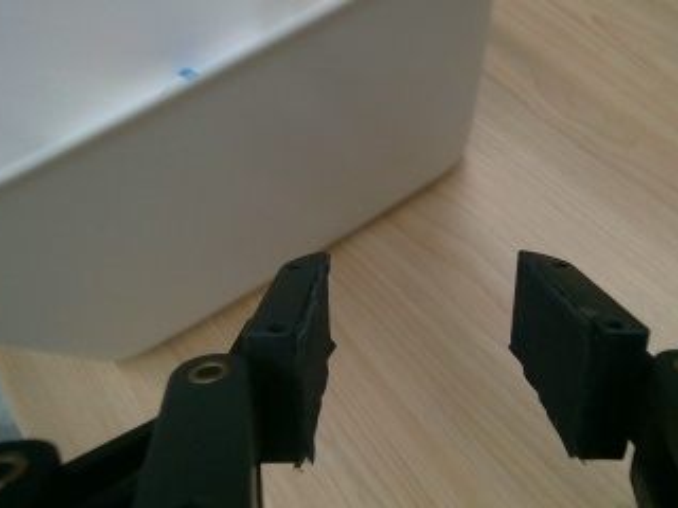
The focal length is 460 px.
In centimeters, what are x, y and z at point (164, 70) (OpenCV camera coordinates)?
(-11.2, -11.9, 30.9)

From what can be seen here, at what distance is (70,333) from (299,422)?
154mm

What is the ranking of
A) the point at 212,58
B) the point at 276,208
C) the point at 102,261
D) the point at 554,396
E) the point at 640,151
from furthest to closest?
the point at 212,58, the point at 640,151, the point at 276,208, the point at 102,261, the point at 554,396

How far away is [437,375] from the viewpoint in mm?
222

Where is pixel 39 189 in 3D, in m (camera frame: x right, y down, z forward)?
(-0.076, -0.017, 0.125)

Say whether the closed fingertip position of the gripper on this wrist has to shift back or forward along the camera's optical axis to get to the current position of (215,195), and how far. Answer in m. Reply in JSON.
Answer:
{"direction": "forward", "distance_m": 0.052}

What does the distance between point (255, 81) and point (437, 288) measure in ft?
0.48

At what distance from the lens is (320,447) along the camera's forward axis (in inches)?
8.67

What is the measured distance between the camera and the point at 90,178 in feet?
0.43

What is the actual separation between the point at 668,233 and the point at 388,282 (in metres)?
0.15

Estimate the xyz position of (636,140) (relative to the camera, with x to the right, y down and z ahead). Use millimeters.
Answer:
(172, -66, 250)

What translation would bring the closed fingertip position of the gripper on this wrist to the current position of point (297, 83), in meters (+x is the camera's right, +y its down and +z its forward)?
(-0.032, -0.060, 0.029)

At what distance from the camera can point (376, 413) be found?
0.725ft

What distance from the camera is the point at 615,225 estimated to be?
234mm

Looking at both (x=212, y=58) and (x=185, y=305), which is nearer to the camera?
(x=185, y=305)

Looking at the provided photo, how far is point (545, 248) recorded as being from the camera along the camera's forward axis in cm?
23.6

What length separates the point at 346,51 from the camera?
139mm

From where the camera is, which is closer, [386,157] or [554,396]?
[554,396]

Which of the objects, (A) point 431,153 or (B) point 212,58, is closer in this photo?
(A) point 431,153

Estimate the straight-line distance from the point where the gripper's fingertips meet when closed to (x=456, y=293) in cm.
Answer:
13.2

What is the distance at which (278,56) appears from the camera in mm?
127

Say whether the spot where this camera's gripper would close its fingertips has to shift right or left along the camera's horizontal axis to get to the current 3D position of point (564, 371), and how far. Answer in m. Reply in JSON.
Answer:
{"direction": "right", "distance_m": 0.020}

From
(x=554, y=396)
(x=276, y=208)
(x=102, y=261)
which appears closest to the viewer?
(x=554, y=396)

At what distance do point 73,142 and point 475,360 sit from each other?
186mm

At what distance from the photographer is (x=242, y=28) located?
313 mm

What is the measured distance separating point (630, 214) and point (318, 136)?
17.9 cm

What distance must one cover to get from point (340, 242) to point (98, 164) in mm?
147
